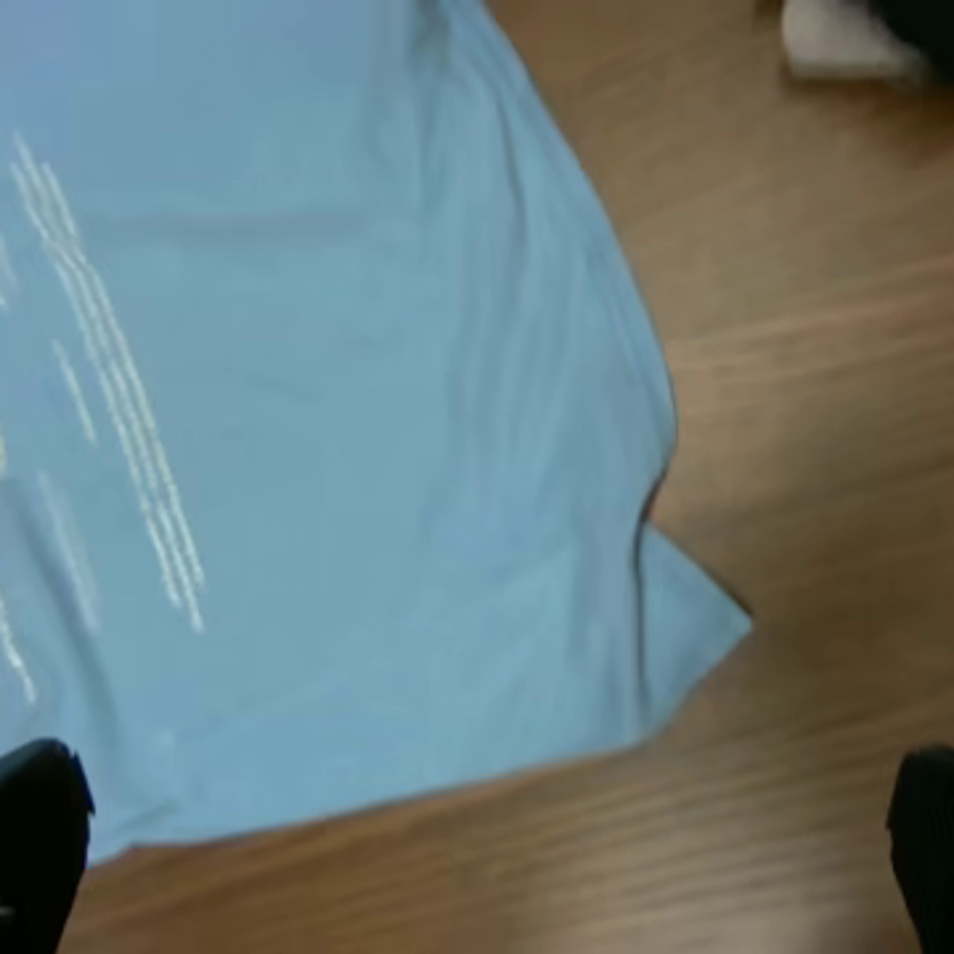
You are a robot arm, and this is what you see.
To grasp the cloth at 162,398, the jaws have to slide left.
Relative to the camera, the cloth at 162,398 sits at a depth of 42.7 cm.
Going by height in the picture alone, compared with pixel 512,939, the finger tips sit higher.
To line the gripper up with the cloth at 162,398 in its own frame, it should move 16.4 cm to the left and 7.2 cm down.
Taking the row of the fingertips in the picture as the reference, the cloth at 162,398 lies above it.
